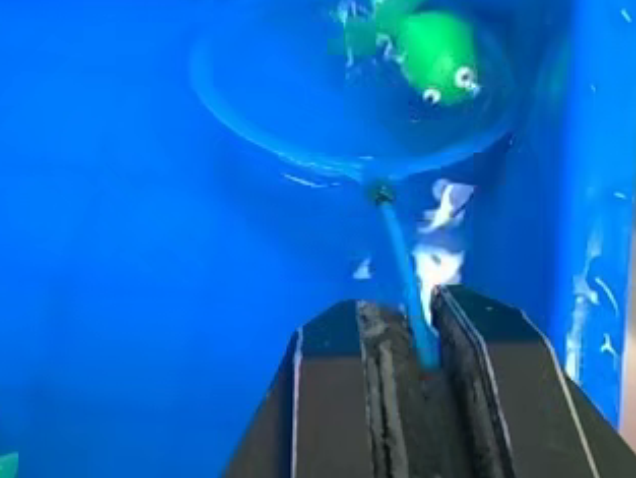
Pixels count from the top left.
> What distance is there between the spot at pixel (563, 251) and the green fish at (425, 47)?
A string stretched from the spot at pixel (563, 251) to the green fish at (425, 47) would measure 3.3 inches.
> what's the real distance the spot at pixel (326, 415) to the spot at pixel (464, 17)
The vector from the spot at pixel (326, 415) to the spot at pixel (464, 17) has a length of 5.7 inches.
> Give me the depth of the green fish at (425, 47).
The camera is separated from the green fish at (425, 47) by 7.0 inches.
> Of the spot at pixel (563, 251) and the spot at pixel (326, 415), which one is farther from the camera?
Of the two, the spot at pixel (326, 415) and the spot at pixel (563, 251), the farther is the spot at pixel (563, 251).
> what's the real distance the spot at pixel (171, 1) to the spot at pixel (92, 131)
Measured point to point, the spot at pixel (171, 1) and the spot at pixel (92, 131) are 1.6 inches apart.
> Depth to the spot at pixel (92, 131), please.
The spot at pixel (92, 131) has a depth from the camera of 7.8 inches.
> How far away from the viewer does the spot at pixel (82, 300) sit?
The estimated depth of the spot at pixel (82, 300) from the camera is 7.2 inches.
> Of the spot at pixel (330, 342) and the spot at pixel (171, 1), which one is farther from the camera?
Looking at the spot at pixel (171, 1) and the spot at pixel (330, 342), the one further back is the spot at pixel (171, 1).
